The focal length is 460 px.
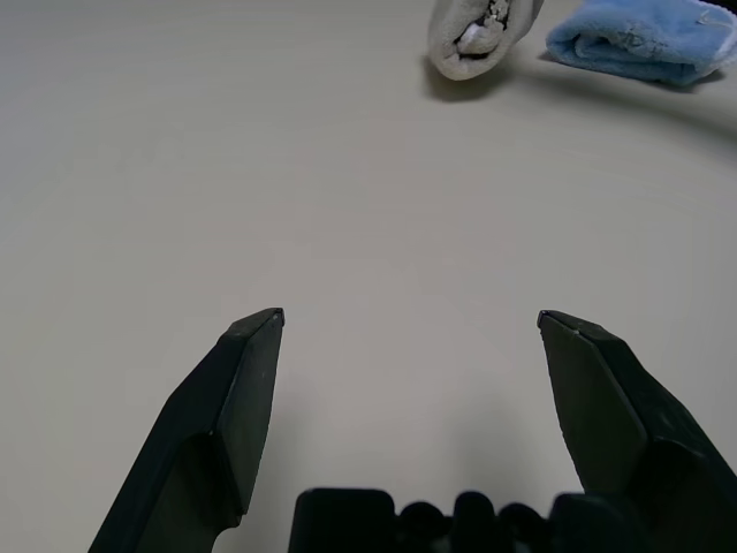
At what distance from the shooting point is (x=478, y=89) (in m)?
0.43

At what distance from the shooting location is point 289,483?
16.2cm

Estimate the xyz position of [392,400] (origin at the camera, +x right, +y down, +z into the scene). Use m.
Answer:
(0.010, 0.048, 0.187)

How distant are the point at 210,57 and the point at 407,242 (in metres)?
0.40

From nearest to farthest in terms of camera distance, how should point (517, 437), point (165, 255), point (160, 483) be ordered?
point (160, 483) → point (517, 437) → point (165, 255)

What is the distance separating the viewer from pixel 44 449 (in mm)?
171

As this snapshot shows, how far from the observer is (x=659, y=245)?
26.1 cm

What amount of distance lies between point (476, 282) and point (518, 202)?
86mm

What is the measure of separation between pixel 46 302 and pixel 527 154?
32.1cm

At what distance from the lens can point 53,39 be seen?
56.6cm

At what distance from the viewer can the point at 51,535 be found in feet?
0.49

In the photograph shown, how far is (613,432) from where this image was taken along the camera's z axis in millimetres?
86

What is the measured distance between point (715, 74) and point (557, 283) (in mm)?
425

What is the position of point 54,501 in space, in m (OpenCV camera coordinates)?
(-0.109, 0.076, 0.157)

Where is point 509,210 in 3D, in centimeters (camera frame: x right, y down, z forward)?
(8.9, -4.6, 28.6)

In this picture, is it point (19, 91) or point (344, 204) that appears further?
point (19, 91)

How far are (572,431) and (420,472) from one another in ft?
0.25

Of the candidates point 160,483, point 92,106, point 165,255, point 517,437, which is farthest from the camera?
point 92,106

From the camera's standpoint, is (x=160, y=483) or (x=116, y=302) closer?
(x=160, y=483)

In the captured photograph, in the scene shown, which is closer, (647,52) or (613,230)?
(613,230)

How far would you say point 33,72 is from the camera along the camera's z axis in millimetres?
478

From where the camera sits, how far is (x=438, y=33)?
14.23 inches

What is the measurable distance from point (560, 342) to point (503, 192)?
20.8 centimetres
